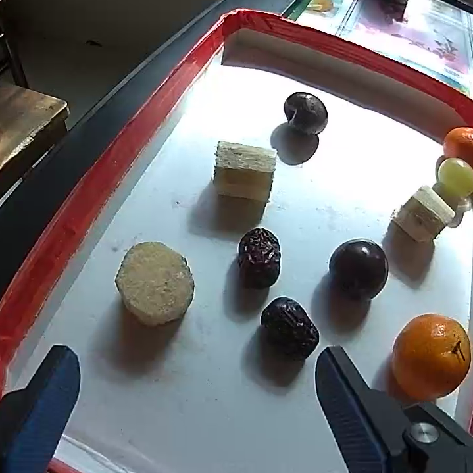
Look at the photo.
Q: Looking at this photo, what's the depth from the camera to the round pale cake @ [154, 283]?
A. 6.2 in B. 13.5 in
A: A
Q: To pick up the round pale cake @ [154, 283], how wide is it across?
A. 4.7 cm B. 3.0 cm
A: B
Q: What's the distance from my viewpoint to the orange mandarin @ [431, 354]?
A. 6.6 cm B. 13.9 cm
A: B
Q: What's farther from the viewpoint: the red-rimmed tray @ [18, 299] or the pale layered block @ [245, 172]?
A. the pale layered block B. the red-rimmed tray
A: A
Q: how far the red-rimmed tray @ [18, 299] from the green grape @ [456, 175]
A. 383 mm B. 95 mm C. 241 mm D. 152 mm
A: C
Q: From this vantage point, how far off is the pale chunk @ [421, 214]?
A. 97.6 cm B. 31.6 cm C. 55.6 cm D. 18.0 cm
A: D
